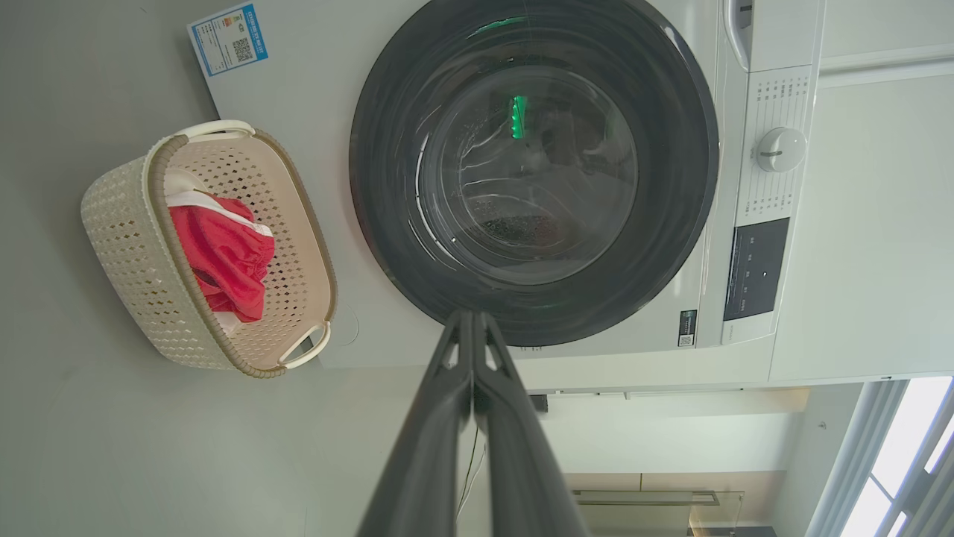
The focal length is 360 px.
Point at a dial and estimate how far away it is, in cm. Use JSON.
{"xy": [783, 146], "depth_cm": 45.2}
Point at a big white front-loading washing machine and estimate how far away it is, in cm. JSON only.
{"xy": [545, 146], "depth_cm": 48.4}
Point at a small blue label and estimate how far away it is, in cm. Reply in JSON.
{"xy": [229, 42], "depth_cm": 45.1}
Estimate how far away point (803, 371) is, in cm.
107.7
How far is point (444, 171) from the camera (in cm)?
51.1
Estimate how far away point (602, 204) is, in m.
0.492
